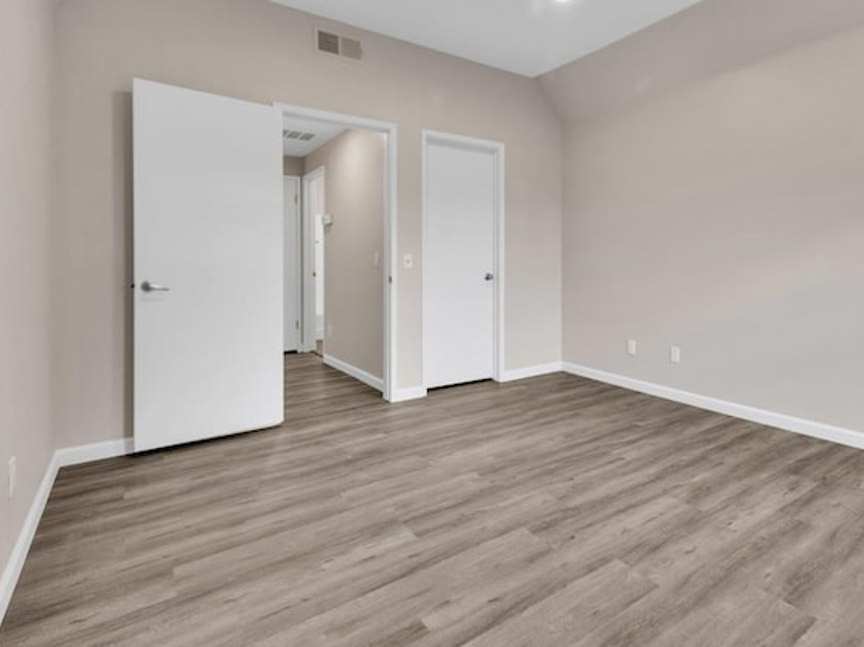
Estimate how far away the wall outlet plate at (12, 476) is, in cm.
181.5
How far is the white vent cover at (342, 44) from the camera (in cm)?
367.6
